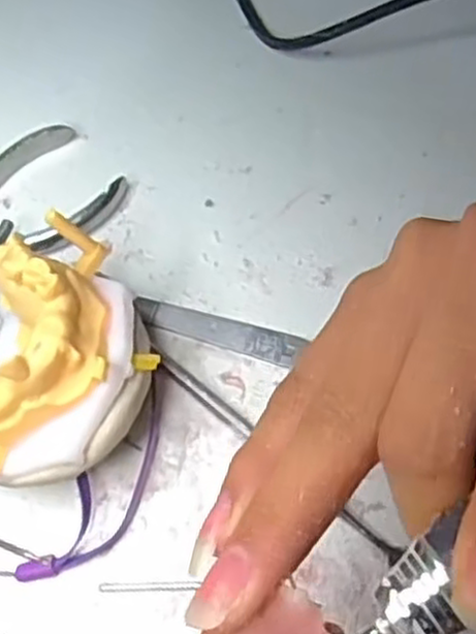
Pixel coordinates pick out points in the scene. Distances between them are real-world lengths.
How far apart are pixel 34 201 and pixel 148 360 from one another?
11.7 cm

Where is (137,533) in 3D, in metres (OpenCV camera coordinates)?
(-0.033, 0.071, 0.261)

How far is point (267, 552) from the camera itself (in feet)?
0.506

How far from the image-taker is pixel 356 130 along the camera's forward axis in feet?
1.080

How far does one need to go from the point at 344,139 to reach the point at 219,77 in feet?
0.220

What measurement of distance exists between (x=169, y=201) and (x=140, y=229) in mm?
18

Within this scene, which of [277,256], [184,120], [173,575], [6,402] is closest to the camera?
[6,402]

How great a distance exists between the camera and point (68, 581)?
0.256 m

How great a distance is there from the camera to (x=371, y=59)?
34.9cm

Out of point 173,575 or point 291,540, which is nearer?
point 291,540

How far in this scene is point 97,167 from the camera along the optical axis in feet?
1.078

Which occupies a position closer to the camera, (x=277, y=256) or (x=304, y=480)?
(x=304, y=480)

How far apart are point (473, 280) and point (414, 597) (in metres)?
0.061

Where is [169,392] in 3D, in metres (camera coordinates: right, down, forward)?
(-0.024, 0.027, 0.278)

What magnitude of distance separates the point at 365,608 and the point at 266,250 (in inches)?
5.26

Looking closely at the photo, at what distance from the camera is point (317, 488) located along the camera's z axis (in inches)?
6.23

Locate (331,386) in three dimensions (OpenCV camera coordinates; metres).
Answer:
(0.020, 0.015, 0.168)

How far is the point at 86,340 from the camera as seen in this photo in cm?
23.3

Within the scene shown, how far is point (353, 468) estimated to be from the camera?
0.160 meters

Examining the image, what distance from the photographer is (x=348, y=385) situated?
166mm

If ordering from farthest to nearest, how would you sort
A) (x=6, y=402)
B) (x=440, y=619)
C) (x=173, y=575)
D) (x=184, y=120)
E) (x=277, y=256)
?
(x=184, y=120) → (x=277, y=256) → (x=173, y=575) → (x=6, y=402) → (x=440, y=619)

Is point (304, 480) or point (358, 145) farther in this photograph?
point (358, 145)

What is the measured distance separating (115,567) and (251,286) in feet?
0.364
